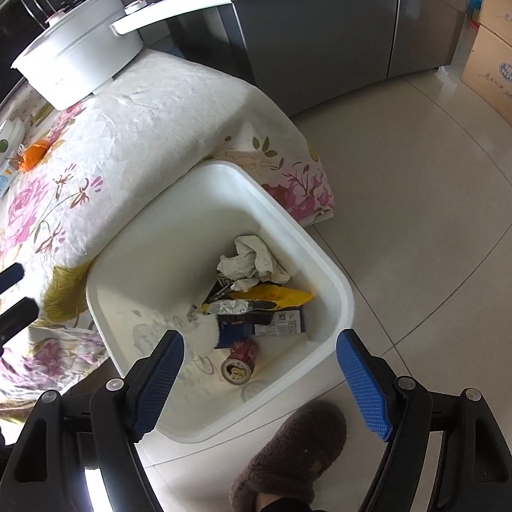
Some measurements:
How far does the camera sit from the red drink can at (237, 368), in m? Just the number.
0.359

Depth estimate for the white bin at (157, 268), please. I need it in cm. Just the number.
32.5

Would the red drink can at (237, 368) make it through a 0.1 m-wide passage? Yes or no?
Yes.

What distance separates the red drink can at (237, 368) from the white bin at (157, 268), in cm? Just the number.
18.7

